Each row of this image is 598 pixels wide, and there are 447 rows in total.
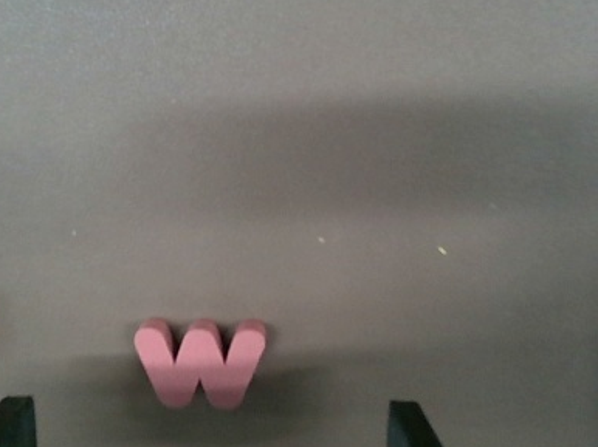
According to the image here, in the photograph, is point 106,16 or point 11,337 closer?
point 106,16

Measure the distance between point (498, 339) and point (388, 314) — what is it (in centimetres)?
3.2

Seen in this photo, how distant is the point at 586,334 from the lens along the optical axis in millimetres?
177

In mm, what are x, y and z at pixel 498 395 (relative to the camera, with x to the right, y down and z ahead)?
(58, 50, 181)

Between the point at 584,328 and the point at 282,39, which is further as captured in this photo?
the point at 584,328

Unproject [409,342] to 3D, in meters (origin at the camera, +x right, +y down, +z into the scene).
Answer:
(0.031, 0.034, 0.176)

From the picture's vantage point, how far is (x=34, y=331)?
0.17 m

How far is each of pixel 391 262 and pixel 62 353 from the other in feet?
0.33

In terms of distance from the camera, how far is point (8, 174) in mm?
160

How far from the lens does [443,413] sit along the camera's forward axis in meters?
0.18

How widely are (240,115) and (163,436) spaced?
9.9 cm

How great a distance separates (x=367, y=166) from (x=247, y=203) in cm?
3.4

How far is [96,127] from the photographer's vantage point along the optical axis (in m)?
0.16

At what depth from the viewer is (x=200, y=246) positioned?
0.17 meters

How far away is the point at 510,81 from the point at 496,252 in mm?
47

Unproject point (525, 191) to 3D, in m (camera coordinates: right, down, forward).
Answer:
(0.061, -0.009, 0.167)

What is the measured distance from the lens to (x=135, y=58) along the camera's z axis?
6.07 inches

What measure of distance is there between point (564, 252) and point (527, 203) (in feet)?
0.06

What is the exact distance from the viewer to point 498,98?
0.16m

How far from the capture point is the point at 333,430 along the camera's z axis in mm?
182
